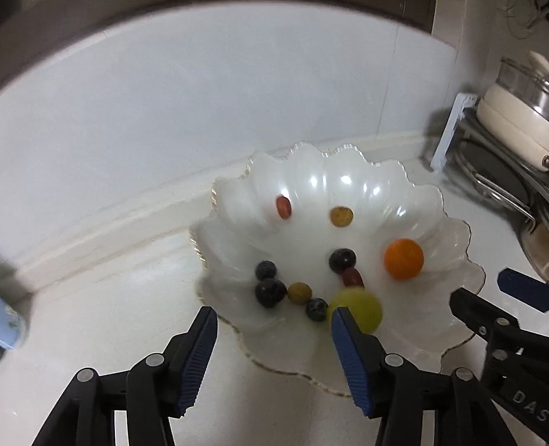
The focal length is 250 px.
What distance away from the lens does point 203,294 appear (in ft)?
0.57

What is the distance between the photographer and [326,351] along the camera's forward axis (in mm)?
192

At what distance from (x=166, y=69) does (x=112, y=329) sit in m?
0.27

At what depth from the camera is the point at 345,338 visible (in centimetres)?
9.2

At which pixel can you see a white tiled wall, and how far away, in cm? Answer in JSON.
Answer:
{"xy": [195, 112], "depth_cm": 23.4}

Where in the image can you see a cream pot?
(522, 129)

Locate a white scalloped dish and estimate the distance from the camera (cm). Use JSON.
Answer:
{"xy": [421, 199], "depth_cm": 27.3}

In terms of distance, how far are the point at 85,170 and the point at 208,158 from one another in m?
0.14

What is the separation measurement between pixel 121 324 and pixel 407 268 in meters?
0.32

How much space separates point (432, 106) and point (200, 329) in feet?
1.67

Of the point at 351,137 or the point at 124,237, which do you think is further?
the point at 351,137

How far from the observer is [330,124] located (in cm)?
32.2

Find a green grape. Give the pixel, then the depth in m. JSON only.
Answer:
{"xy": [361, 306], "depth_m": 0.185}

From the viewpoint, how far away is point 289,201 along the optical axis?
31.2 cm

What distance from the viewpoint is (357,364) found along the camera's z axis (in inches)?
2.95

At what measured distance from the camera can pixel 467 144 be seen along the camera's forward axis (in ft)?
1.38

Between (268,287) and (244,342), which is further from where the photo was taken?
(268,287)

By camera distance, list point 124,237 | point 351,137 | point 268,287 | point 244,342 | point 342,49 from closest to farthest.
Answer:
point 244,342 → point 268,287 → point 342,49 → point 124,237 → point 351,137

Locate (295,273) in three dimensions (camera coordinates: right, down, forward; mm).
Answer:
(22, 52, 261)

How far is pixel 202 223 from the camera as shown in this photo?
0.23 meters

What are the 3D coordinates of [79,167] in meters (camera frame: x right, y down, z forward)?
(-0.204, -0.064, 0.204)
